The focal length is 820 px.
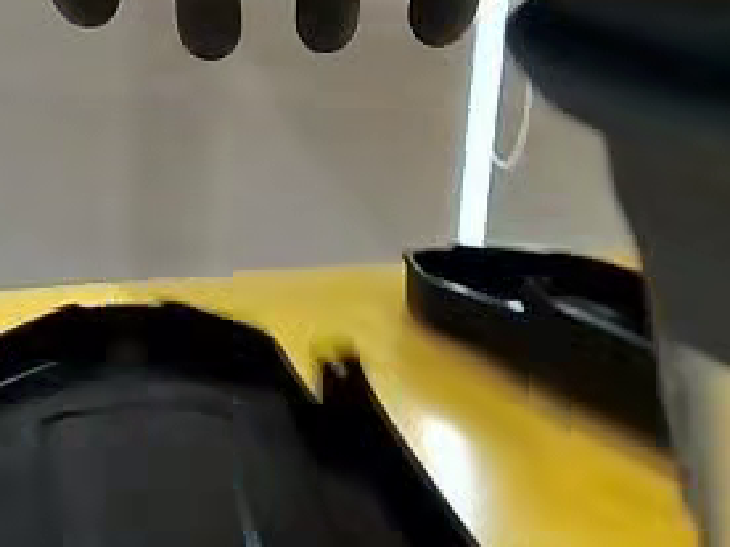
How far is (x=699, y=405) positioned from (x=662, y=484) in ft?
0.533

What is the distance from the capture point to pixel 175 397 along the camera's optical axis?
8.27 inches

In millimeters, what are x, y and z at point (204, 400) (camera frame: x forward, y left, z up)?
(211, 41, -32)

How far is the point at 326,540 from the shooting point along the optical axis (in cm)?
17.8

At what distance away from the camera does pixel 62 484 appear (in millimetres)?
178

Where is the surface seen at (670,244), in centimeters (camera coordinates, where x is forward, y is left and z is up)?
(7.4, -2.5, 0.3)

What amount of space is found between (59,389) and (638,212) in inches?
6.65

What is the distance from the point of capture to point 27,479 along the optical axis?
0.178m

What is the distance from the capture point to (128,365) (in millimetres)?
217

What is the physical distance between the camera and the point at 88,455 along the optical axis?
0.610 ft

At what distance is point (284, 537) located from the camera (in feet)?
0.578

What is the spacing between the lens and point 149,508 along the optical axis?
175 millimetres

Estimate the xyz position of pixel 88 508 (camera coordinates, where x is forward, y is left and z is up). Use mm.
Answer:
(173, 58, -49)

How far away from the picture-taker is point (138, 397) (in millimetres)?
208
